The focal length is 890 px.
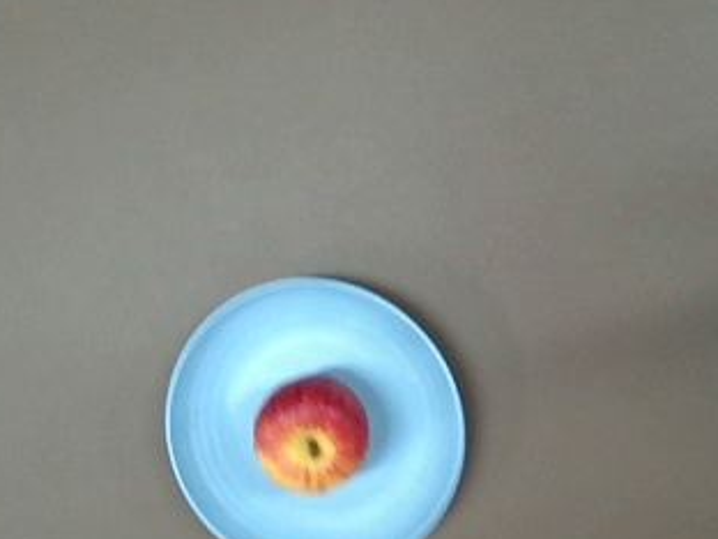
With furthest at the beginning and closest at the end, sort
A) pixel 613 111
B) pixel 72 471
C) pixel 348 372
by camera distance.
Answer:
pixel 72 471
pixel 348 372
pixel 613 111

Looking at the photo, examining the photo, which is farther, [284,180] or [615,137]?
[284,180]

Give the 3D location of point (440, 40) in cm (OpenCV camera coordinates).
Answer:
(5.2, -14.4, 57.4)

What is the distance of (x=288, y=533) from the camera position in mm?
604

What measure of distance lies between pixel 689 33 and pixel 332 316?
0.284 meters

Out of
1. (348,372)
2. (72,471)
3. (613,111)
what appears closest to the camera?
(613,111)

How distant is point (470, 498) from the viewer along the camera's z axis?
590mm

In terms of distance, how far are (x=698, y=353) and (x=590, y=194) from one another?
0.122m

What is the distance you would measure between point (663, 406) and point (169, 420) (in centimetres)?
32.6

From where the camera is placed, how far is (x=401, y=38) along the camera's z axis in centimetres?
57.8

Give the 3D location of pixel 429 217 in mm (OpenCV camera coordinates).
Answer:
(46, -33, 582)

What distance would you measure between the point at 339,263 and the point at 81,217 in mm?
184

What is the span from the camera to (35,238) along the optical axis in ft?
2.071

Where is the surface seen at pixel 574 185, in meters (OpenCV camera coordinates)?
(0.136, -0.053, 0.565)

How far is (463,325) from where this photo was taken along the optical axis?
1.913 ft

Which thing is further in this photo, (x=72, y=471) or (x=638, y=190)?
(x=72, y=471)

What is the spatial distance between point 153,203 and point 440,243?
198 mm

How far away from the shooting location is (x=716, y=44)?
54.5 cm

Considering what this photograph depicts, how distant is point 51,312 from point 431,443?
282 millimetres

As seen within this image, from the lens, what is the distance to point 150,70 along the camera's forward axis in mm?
608

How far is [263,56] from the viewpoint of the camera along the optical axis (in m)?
0.594

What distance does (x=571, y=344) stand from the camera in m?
0.572
